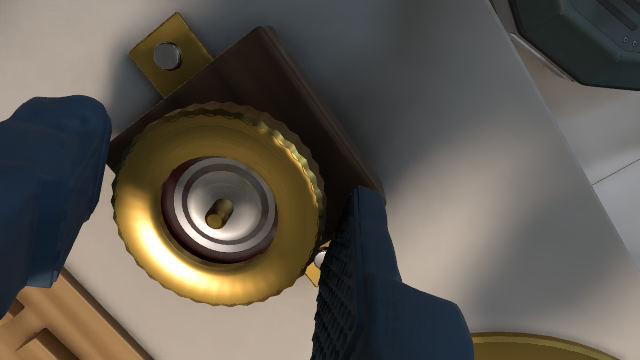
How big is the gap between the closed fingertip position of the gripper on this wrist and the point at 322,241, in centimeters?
1.5

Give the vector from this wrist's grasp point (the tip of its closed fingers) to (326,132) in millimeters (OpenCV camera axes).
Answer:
(-3, -30, 0)

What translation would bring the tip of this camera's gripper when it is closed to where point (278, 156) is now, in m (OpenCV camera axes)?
(-0.015, -0.021, -0.029)

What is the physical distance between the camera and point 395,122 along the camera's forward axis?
0.535 ft

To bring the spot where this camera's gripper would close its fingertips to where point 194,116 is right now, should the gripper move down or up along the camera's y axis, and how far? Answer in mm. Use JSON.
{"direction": "up", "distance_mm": 31}

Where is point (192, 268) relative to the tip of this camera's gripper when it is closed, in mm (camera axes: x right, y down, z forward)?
(-41, 11, -15)

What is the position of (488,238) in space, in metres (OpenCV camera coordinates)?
(0.067, 0.023, 0.176)

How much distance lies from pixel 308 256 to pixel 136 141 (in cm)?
5.5

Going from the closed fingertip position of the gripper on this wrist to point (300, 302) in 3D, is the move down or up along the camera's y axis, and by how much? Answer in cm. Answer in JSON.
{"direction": "down", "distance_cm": 3.8}

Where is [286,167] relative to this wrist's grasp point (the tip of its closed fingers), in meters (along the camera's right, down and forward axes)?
(-0.013, -0.018, -0.028)

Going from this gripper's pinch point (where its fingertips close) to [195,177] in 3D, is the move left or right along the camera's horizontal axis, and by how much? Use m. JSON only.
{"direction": "left", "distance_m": 0.040}

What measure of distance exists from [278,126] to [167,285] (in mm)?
58

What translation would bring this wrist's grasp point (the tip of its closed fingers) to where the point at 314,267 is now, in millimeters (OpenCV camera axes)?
(-7, 21, 38)

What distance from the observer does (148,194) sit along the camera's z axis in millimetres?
121

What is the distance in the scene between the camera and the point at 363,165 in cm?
15.3

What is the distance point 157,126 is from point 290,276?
0.055 m

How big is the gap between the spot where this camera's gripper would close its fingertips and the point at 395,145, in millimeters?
43

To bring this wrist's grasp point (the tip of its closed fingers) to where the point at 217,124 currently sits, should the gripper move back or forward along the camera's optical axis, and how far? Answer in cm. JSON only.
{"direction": "back", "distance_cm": 3.0}

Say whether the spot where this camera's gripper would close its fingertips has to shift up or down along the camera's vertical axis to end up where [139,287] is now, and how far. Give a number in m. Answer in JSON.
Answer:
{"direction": "down", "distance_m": 0.032}

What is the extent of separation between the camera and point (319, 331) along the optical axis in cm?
10.5
